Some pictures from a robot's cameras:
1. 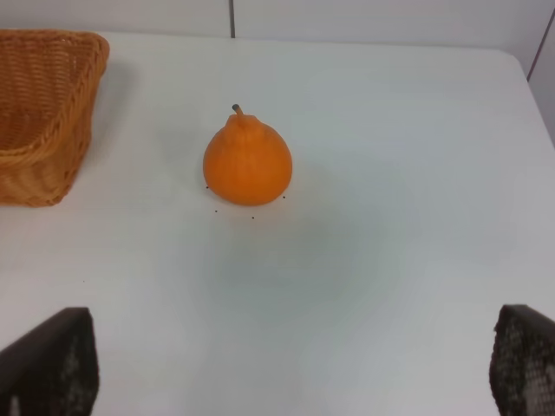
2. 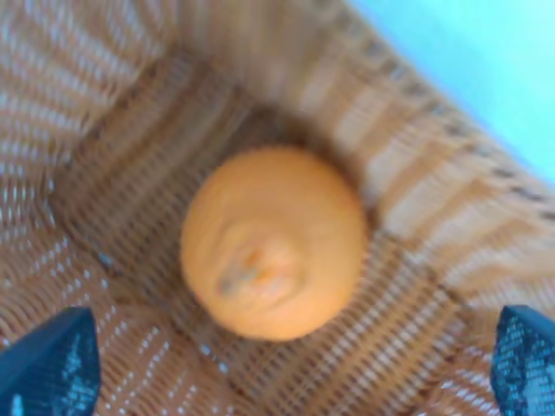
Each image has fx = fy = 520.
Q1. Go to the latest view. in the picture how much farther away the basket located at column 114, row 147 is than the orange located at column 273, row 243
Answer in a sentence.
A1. Depth difference is 2.1 inches.

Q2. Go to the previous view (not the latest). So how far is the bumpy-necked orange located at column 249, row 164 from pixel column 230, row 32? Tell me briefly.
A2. About 13.3 inches.

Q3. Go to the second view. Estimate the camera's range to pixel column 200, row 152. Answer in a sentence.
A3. It's roughly 11.8 inches from the lens.

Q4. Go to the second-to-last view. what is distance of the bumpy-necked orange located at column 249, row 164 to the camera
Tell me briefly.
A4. 18.2 inches or so.

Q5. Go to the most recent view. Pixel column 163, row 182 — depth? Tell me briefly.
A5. Maybe 11.8 inches.

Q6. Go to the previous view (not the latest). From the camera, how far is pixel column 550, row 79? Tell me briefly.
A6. Roughly 28.3 inches.

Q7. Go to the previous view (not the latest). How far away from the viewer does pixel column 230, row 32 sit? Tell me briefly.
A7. Maybe 28.6 inches.

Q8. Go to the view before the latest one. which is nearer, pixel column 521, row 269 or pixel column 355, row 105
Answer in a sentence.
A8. Pixel column 521, row 269 is closest.

